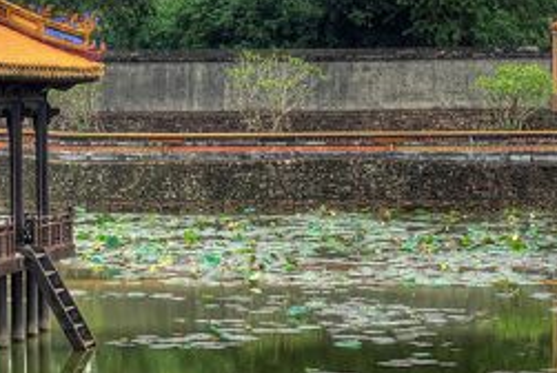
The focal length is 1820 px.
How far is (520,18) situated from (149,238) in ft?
79.4

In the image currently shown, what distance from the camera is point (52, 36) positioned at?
28.6m

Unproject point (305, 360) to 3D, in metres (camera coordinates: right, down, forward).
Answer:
(0.36, 2.37, 24.79)

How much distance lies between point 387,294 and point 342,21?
32.3m

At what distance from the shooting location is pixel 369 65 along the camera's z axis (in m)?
60.2

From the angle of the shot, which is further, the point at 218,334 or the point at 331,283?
the point at 331,283

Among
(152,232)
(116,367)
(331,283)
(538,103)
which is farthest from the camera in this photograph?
(538,103)

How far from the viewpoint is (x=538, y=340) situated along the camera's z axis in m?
27.1

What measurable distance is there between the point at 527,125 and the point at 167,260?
21.5 m

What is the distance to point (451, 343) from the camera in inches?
1042

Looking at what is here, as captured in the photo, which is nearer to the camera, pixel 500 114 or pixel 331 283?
pixel 331 283

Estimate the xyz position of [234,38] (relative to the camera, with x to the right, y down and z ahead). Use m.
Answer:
(-1.59, -5.28, 65.30)

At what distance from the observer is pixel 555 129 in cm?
5361

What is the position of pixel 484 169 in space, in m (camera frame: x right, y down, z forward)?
(5.58, -0.45, 49.72)

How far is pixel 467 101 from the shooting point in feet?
195

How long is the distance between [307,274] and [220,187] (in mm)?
15635

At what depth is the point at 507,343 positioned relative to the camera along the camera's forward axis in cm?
2674

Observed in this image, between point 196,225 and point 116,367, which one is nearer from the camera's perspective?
point 116,367

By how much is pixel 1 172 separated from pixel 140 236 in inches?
387

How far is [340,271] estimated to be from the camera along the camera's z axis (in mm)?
34976

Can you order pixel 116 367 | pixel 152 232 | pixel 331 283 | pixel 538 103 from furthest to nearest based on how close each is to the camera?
1. pixel 538 103
2. pixel 152 232
3. pixel 331 283
4. pixel 116 367

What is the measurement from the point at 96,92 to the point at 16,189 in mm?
34163

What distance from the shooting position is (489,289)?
3258 cm
